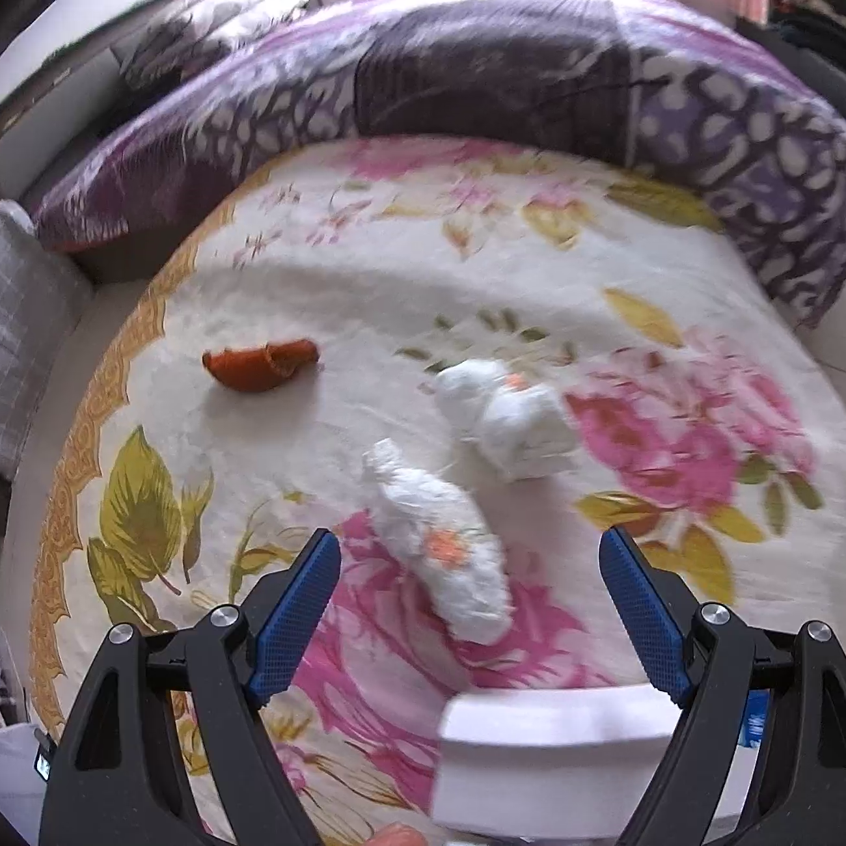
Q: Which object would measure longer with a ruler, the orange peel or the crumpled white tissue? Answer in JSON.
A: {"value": "crumpled white tissue"}
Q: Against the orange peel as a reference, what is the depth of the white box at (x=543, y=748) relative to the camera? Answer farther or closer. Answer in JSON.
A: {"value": "closer"}
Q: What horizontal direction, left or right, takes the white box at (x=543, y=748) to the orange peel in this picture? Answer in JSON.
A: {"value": "left"}
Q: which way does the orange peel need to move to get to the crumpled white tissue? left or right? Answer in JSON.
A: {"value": "right"}
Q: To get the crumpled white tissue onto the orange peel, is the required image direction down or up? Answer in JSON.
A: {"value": "up"}
